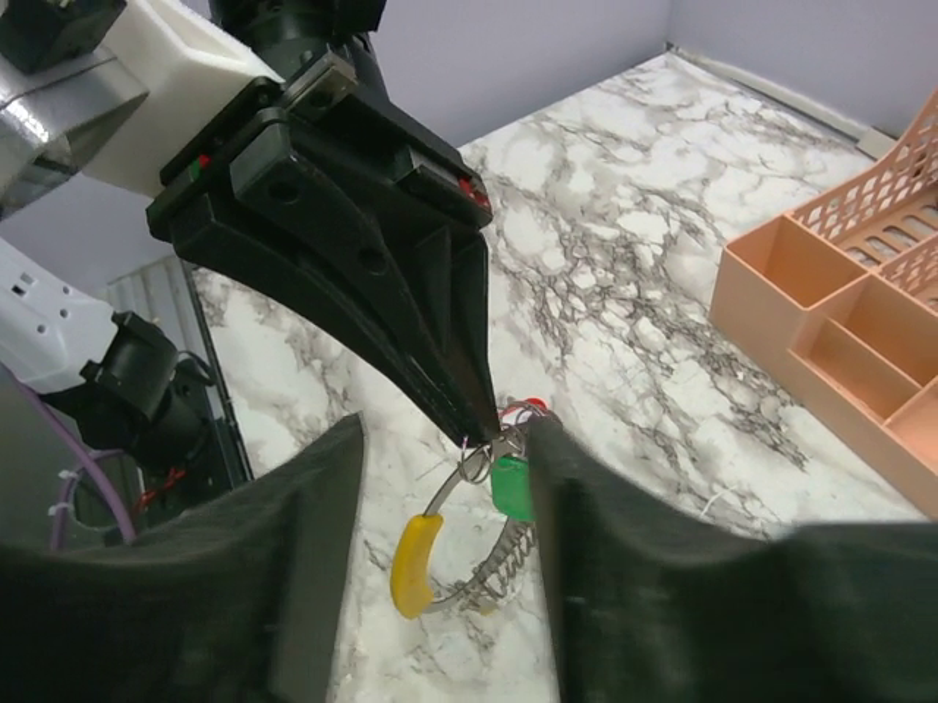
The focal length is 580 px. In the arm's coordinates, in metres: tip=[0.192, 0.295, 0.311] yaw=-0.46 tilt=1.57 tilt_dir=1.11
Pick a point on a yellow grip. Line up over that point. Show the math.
Yellow grip: pixel (412, 593)
Going straight down, the gripper lands at: (530, 664)
Error right in the image ≈ -0.036 m
Error up in the image ≈ -0.006 m (measured in the arm's xy plane; from this camera angle, the point appears above the landing spot)
Image right, in the arm's axes = (cos(yaw), sin(yaw)) = (cos(-0.46), sin(-0.46)) = (0.896, -0.444)
Image up, in the arm's axes = (-sin(yaw), cos(yaw)) = (0.444, 0.896)
Move = error right * image right + error up * image up = -0.036 * (0.896, -0.444) + (-0.006) * (0.444, 0.896) = (-0.035, 0.011) m
Target = tip + move = (0.192, 0.295) + (-0.035, 0.011) = (0.157, 0.306) m
Length of the move = sqrt((-0.035)^2 + 0.011^2) = 0.037 m
Lined up already (within 0.02 m)? 0.037 >= 0.02, so no
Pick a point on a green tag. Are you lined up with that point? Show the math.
Green tag: pixel (509, 472)
Going straight down, the gripper lands at: (530, 664)
Error right in the image ≈ 0.010 m (measured in the arm's xy plane; from this camera angle, the point appears left of the landing spot)
Error up in the image ≈ 0.025 m
Image right, in the arm's axes = (cos(yaw), sin(yaw)) = (cos(-0.46), sin(-0.46)) = (0.896, -0.444)
Image up, in the arm's axes = (-sin(yaw), cos(yaw)) = (0.444, 0.896)
Move = error right * image right + error up * image up = 0.010 * (0.896, -0.444) + 0.025 * (0.444, 0.896) = (0.020, 0.018) m
Target = tip + move = (0.192, 0.295) + (0.020, 0.018) = (0.212, 0.313) m
Length of the move = sqrt(0.020^2 + 0.018^2) = 0.027 m
Lined up (within 0.02 m)? 0.027 >= 0.02, so no
